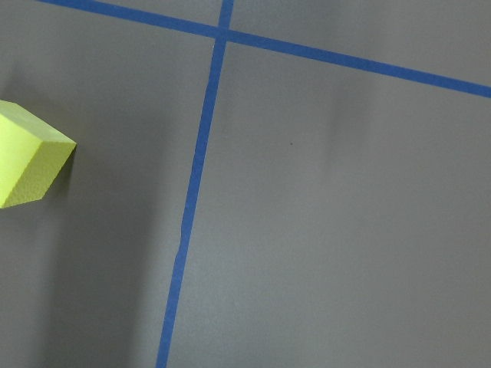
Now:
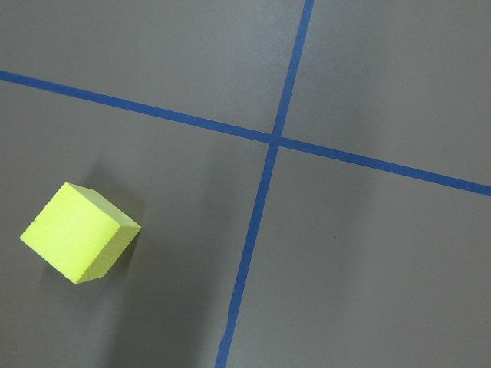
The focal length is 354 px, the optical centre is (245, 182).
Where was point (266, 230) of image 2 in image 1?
[217, 139]
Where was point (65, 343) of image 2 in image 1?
[11, 269]
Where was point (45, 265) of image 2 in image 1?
out of view
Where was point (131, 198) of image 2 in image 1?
[60, 110]
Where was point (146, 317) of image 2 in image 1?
[94, 237]
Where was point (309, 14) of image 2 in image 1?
out of view
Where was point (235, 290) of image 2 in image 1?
[187, 205]
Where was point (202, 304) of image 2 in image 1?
[153, 221]
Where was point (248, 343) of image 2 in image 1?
[204, 255]
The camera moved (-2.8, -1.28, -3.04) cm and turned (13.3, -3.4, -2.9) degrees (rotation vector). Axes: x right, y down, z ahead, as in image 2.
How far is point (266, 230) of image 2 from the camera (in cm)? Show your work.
In image 1: (217, 139)
Lens distortion: small
With the camera's turn undone = (217, 139) rotated by (-13.3, 3.4, 2.9) degrees = (238, 221)
Shift in x = 238 − 266 = -28 px
Pixels from centre = 238 − 245 = -7 px
Depth = (focal length × move right − pixels from centre × move ahead) / shift = (354 × (-2.8) − (-7) × (-3.04)) / (-28) = (-991.2 − 21.28) / (-28) = -1012.48 / (-28) = 36.2 cm
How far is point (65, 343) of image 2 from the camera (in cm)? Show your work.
In image 1: (11, 269)
Lens distortion: small
With the camera's turn undone = (11, 269) rotated by (-13.3, 3.4, 2.9) degrees = (16, 345)
Shift in x = 16 − 65 = -49 px
Pixels from centre = 16 − 245 = -229 px
Depth = (focal length × move right − pixels from centre × move ahead) / shift = (354 × (-2.8) − (-229) × (-3.04)) / (-49) = (-991.2 − 696.16) / (-49) = -1687.36 / (-49) = 34.4 cm
